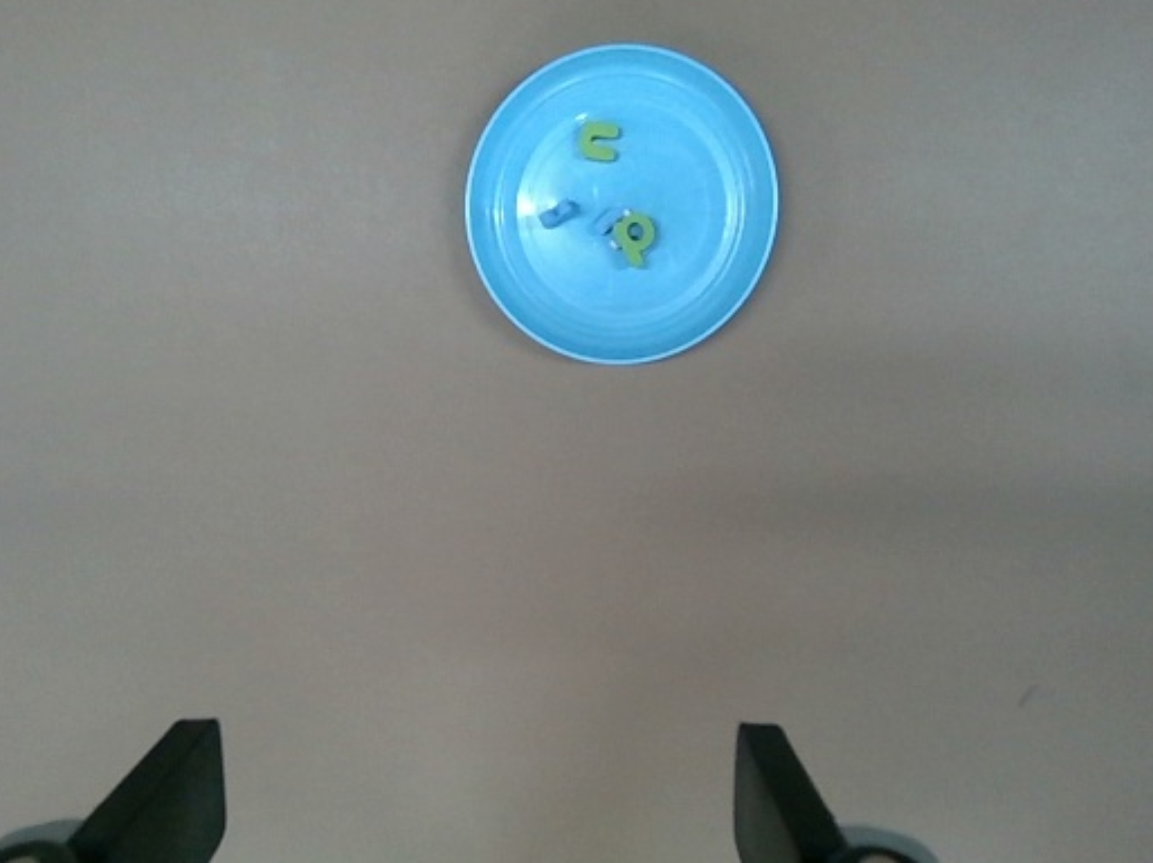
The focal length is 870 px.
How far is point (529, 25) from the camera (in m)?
0.562
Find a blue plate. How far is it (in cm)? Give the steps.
Position in the image: (623, 196)
Endpoints: (621, 46), (621, 362)
Apparent span = 362 - 46 = 316 px
Physical span ~ 19.9 cm
Distance = focal length * physical span / apparent span = 870 * 19.9 / 316 = 54.8 cm
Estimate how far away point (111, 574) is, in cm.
65.6
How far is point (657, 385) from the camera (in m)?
0.602
